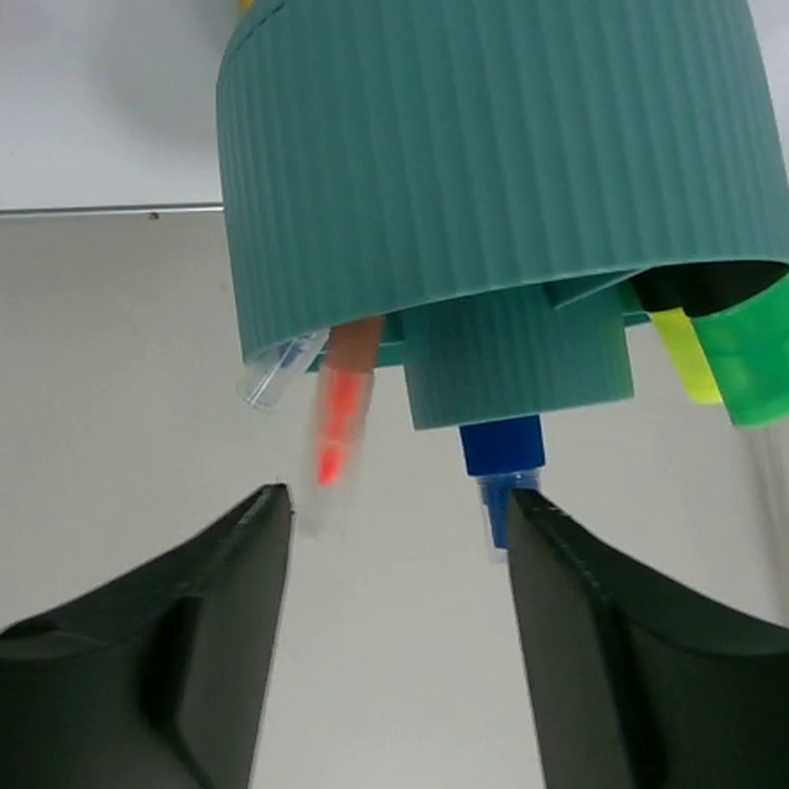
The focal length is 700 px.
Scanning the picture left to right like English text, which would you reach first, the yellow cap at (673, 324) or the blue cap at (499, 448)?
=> The blue cap.
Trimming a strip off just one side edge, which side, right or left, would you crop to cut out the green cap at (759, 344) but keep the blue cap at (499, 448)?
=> Right.
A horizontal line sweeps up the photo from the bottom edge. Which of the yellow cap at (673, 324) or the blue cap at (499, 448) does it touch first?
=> The blue cap.
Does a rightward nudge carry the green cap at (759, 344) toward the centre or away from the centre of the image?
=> Away from the centre.
